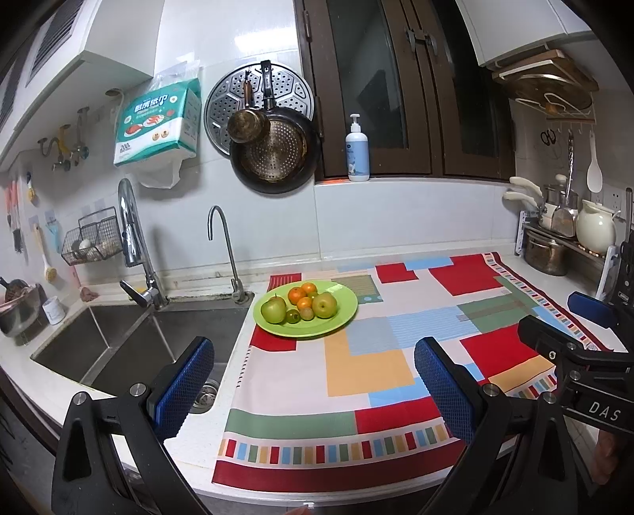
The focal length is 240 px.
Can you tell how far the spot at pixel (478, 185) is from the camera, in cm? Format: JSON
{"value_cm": 60.0}

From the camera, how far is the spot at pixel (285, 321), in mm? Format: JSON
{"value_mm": 481}

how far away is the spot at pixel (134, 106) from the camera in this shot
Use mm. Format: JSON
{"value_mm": 407}

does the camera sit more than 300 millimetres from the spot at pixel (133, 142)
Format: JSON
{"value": true}

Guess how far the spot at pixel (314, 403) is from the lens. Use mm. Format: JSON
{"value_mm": 296}

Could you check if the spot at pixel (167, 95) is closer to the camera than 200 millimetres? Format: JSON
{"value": false}

